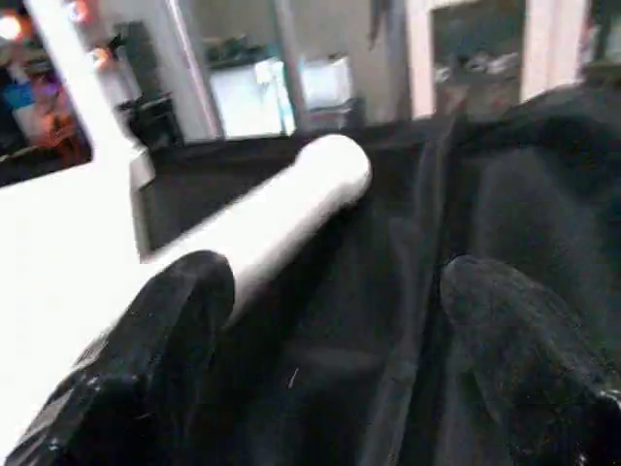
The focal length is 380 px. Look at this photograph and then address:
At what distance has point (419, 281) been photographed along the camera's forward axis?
0.223m

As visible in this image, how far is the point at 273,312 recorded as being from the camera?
0.740ft

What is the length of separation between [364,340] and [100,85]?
1.403 ft

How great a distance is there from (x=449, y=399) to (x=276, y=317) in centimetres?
10.2

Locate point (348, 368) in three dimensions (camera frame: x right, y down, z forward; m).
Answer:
(0.019, 0.062, 0.181)

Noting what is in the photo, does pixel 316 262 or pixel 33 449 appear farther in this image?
pixel 316 262

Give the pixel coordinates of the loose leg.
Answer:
[282,215]

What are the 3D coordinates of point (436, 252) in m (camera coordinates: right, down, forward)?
(0.080, 0.009, 0.242)

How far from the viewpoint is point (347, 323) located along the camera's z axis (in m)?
0.207

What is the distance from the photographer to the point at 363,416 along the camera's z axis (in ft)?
0.520

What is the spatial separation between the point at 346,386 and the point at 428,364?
0.038m

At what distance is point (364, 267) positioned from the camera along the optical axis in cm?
24.5

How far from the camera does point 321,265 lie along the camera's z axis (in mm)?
256

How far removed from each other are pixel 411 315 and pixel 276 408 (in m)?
0.084

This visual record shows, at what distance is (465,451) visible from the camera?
5.43 inches

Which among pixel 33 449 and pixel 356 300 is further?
pixel 356 300

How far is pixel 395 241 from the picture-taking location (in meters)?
0.262

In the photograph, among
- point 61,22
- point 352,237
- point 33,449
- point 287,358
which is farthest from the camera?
point 61,22
